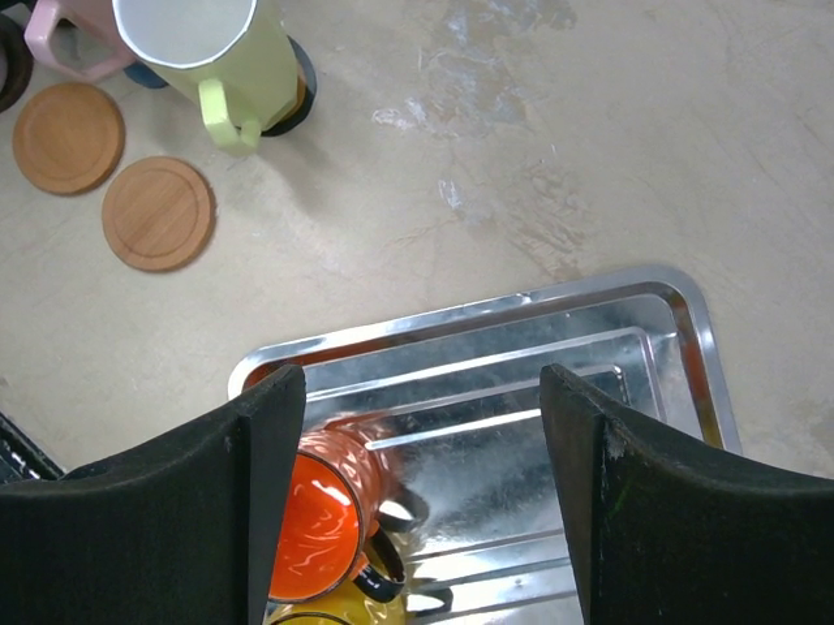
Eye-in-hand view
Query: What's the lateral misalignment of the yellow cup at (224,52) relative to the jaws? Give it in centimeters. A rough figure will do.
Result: That's 11 cm left.
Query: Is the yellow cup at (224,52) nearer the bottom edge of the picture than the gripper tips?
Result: No.
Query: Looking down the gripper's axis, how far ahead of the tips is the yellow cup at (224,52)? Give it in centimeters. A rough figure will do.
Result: Close to 21 cm.
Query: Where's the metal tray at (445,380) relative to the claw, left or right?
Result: Easy: right.
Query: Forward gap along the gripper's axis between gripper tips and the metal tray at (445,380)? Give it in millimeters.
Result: Roughly 119 mm ahead of the tips.
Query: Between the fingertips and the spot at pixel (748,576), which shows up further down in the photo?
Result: The spot at pixel (748,576) is further down in the photo.
